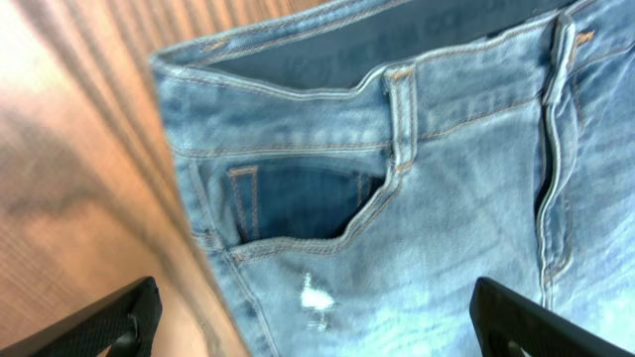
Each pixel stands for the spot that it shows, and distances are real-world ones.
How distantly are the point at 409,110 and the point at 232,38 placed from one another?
0.305ft

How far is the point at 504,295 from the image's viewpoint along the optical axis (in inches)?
3.13

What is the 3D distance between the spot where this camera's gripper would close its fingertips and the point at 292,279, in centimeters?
10.1

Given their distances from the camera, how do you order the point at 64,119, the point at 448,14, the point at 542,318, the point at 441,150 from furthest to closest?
the point at 441,150 → the point at 448,14 → the point at 64,119 → the point at 542,318

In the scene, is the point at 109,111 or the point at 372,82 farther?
the point at 372,82

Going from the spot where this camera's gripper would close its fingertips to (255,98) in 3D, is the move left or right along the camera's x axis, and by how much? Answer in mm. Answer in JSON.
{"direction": "left", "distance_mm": 28}

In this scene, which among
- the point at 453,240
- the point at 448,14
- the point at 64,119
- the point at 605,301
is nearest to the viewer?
the point at 64,119

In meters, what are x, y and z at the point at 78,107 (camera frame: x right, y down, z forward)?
(-0.101, -0.030, 0.135)

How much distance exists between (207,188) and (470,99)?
148 millimetres

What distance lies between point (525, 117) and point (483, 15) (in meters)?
0.069

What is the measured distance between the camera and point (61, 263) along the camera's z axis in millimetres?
159

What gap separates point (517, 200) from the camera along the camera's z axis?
0.716 ft

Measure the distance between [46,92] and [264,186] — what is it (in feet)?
0.326

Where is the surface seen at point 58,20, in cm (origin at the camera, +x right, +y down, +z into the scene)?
(-10.0, -6.1, 12.2)

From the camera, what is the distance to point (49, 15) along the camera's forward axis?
0.121 meters

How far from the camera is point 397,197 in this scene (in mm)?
190

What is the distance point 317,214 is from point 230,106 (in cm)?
7.5

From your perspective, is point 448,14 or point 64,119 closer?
point 64,119

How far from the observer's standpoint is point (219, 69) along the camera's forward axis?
140mm

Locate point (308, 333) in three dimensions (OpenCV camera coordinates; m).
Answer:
(-0.007, 0.104, 0.216)

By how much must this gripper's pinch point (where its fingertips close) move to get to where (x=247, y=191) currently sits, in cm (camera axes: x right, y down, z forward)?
(-3.6, -2.7, 7.1)

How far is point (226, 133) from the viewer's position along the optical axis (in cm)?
15.0

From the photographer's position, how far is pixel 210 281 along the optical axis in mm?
184

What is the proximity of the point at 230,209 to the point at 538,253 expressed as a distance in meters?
0.230

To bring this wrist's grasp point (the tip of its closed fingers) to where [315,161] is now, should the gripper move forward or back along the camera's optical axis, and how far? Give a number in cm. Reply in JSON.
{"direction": "forward", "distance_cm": 7.3}

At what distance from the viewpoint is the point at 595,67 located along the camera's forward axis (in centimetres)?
19.1

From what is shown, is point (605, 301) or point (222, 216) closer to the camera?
point (222, 216)
